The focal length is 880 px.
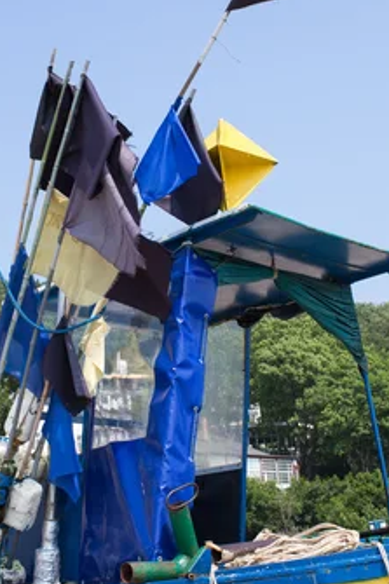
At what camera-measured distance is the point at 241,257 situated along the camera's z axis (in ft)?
19.7

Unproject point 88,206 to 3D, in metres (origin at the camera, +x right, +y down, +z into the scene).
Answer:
(-0.65, -0.52, 5.34)

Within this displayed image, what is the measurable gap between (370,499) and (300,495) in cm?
237

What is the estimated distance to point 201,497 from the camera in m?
7.49

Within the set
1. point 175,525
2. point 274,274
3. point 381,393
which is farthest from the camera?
point 381,393

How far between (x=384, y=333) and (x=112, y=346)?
59.3 meters

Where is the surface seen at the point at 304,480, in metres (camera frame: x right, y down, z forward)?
(3.67, 6.31, 29.81)

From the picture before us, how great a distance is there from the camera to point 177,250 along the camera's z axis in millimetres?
5692

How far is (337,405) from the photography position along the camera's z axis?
32418mm

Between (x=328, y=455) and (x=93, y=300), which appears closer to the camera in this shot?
(x=93, y=300)

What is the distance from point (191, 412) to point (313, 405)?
28.1m

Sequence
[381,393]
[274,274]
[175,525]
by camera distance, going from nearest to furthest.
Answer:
1. [175,525]
2. [274,274]
3. [381,393]

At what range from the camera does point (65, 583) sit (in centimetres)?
565

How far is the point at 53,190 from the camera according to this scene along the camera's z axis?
18.3ft

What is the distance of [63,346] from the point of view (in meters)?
5.42

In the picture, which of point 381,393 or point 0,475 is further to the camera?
point 381,393

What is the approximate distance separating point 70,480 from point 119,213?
5.47 feet

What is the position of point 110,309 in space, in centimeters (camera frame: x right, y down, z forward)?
(-60, 12, 625)

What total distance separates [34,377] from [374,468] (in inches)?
1118

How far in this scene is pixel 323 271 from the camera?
662 centimetres

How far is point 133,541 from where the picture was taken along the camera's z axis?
5285mm

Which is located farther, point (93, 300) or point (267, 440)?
point (267, 440)

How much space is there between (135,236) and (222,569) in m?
1.96
